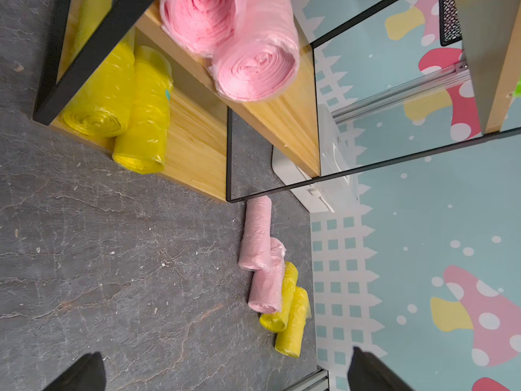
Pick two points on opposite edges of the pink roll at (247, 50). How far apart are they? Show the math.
Actual size ≈ 5.1 cm
Endpoints: (216, 50), (299, 50)
Size in the image = 299 − 216 = 83 px
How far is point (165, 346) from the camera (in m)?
0.324
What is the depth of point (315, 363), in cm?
66.0
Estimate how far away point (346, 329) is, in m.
0.705
